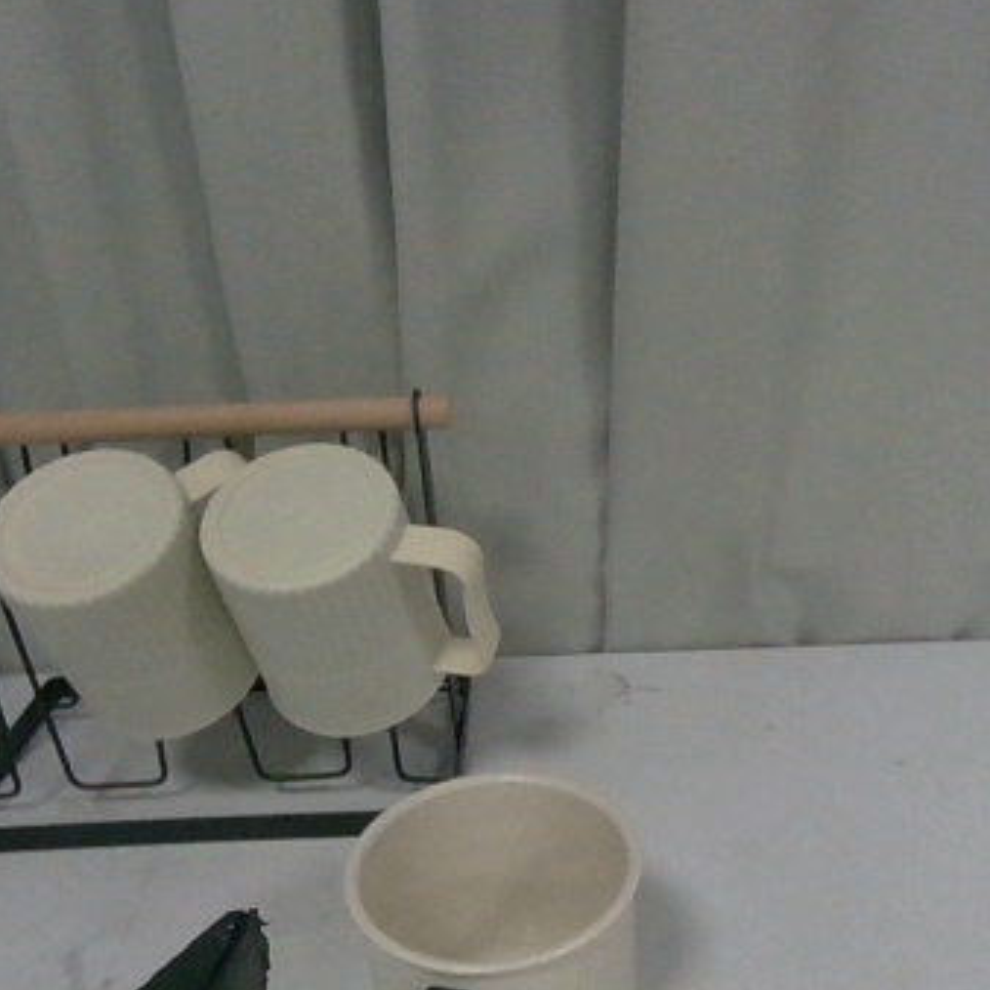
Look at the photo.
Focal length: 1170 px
What's the depth to the small white mug seen at 92,540? A rough figure will do.
Answer:
42 cm.
4 cm: is the small white mug seen at 92,540 wider than that?
Answer:
Yes.
Longest visible extent of the small white mug seen at 92,540? A rough figure will do.
Answer:
12 cm.
